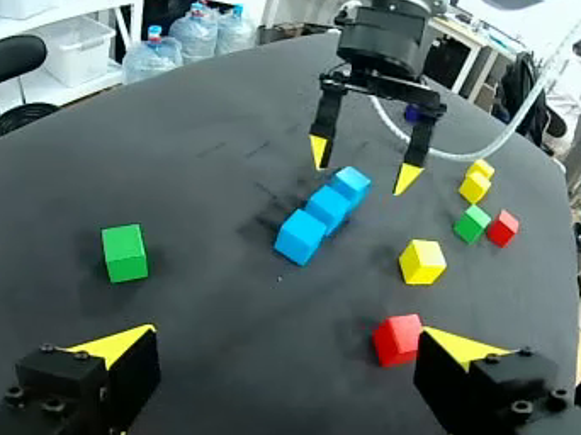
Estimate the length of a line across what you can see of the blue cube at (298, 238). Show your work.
Actual span: about 4.0 cm
Endpoints: (287, 258), (311, 217)
Apparent span = sqrt((311 - 287)^2 + (258 - 217)^2) = 48 px
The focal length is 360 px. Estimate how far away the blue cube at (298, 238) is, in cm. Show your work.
Distance from the camera = focal length * actual span / apparent span = 360 * 4.0 / 48 = 30.0 cm
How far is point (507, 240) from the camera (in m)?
0.383
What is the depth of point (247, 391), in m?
0.215
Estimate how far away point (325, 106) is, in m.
0.367
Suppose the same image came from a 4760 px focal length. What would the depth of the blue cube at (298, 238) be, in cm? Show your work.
Distance from the camera = focal length * actual span / apparent span = 4760 * 4.0 / 48 = 396.7 cm
